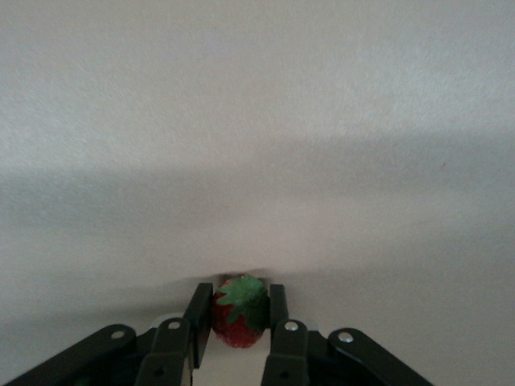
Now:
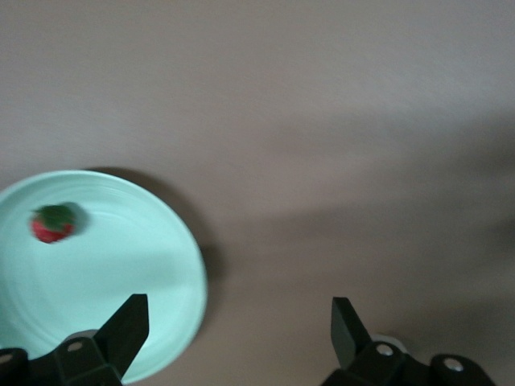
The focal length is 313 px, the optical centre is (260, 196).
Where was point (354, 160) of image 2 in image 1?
[49, 82]
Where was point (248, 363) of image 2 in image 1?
out of view
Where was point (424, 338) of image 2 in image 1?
out of view
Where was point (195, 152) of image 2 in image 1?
out of view
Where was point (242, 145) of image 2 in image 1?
out of view
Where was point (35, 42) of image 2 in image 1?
out of view
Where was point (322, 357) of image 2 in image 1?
out of view
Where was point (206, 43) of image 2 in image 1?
out of view
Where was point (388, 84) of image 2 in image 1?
out of view
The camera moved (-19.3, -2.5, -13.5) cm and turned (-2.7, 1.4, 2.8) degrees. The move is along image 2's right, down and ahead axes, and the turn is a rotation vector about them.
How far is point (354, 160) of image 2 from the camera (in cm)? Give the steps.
In image 1: (49, 82)
Lens distortion: small
Without the rotation = (49, 82) rotated by (2.7, -1.4, -2.8) degrees = (28, 74)
Parallax in x = 28 − 354 = -326 px
Pixels from centre = 28 − 260 = -232 px
Depth = (focal length × move right − pixels from centre × move ahead) / parallax = (313 × (-19.3) − (-232) × (-13.5)) / (-326) = (-6040.9 − 3132) / (-326) = -9172.9 / (-326) = 28.1 cm
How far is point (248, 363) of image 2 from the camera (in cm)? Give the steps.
In image 1: out of view, so can't triangulate
Estimated depth ≈ 31.4 cm
